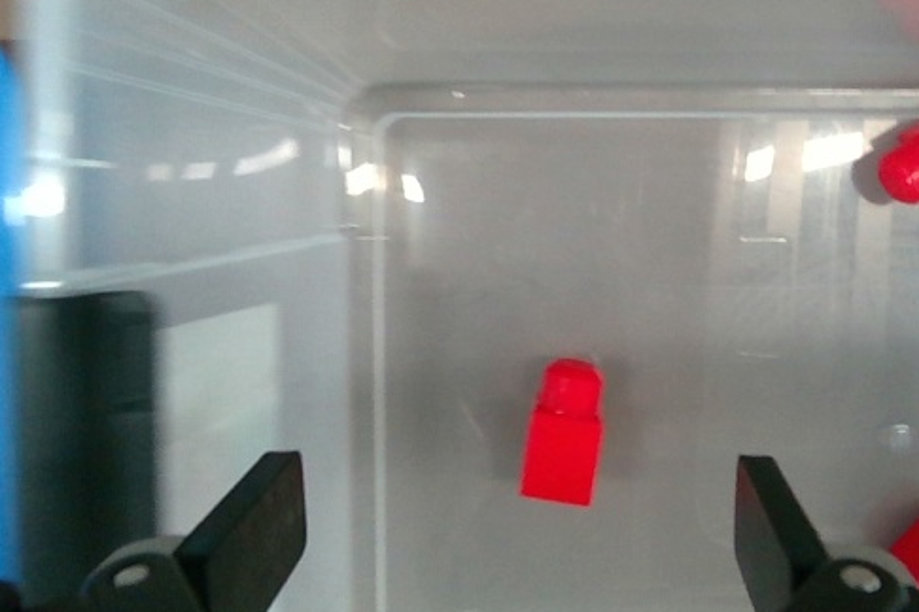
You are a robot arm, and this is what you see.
Q: Hey, how wide's the red block at (x=564, y=433), in centimeters?
A: About 3.2cm
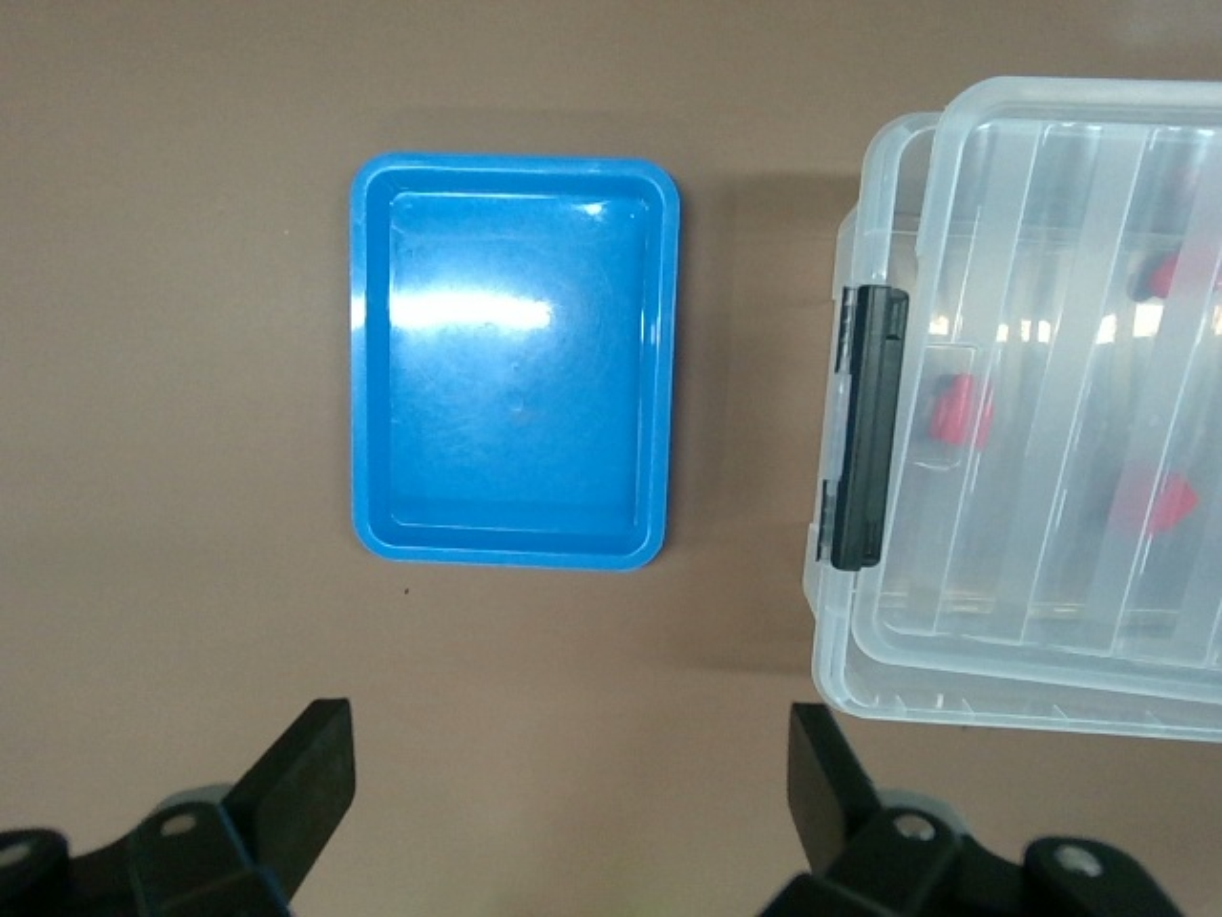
Q: Hey, how wide's the shallow blue tray at (x=371, y=363), in centimeters?
A: About 26.6cm
